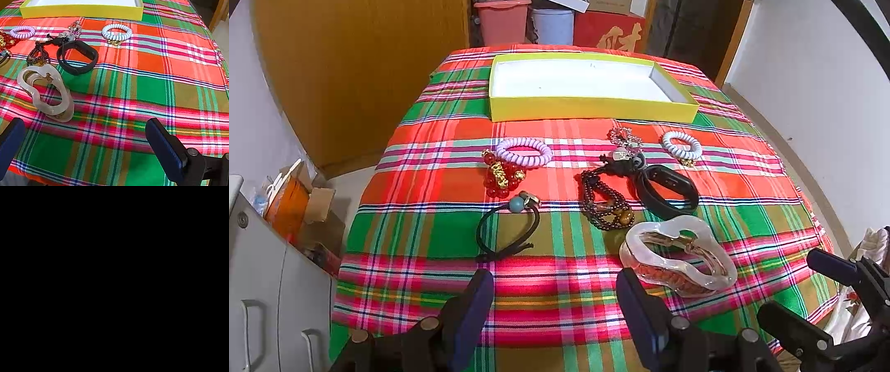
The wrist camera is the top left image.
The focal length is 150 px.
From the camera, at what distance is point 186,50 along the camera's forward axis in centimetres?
26.3

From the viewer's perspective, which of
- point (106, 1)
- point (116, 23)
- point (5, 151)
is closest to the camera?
point (5, 151)

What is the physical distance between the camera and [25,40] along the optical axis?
0.247m

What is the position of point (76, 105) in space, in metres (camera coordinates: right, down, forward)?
(-0.047, 0.016, 0.189)

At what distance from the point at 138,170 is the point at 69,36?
22.5cm

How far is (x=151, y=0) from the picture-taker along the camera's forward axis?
369mm

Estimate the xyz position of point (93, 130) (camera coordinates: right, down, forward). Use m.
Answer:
(-0.024, 0.044, 0.174)

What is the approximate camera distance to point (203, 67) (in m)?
0.245

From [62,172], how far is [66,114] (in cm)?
6.8

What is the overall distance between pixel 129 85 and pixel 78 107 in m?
0.077

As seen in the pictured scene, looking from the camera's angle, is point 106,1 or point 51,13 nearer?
point 51,13

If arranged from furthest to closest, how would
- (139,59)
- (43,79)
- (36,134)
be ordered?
(139,59) → (43,79) → (36,134)

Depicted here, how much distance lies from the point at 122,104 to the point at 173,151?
121 millimetres

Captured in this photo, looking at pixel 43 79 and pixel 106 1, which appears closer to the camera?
pixel 43 79

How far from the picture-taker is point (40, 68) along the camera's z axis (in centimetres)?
17.6

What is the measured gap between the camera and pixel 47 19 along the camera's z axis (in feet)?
0.938

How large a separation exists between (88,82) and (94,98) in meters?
0.026

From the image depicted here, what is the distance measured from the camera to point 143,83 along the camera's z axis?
0.216m

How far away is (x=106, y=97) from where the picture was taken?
0.653ft

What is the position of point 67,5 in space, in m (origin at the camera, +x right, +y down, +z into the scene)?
(-0.089, -0.178, 0.264)

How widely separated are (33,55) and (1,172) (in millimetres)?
208

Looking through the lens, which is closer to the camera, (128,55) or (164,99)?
(164,99)

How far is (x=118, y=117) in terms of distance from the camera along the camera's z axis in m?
0.186
